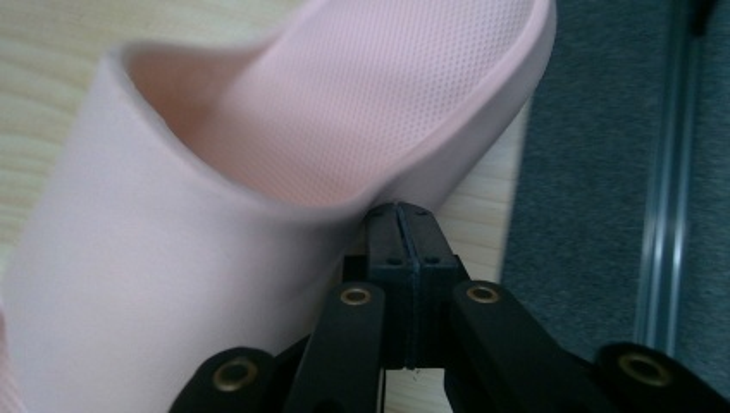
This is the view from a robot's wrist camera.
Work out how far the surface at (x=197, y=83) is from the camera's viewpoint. Seen from the camera, the surface at (x=197, y=83) lies at a depth of 168 millimetres.
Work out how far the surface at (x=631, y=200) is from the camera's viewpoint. Seen from the camera, the surface at (x=631, y=200) lies at a depth of 856 millimetres.
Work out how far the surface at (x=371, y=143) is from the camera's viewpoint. Seen from the camera, the surface at (x=371, y=143) lies at a depth of 161 millimetres.
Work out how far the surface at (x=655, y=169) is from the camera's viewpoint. Seen from the camera, the surface at (x=655, y=169) lies at a depth of 868 millimetres.
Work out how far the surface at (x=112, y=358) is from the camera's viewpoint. Seen from the camera, the surface at (x=112, y=358) lies at a depth of 119 millimetres.
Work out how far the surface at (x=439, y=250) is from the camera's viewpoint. Seen from the camera, the surface at (x=439, y=250) lies at a depth of 86 millimetres.
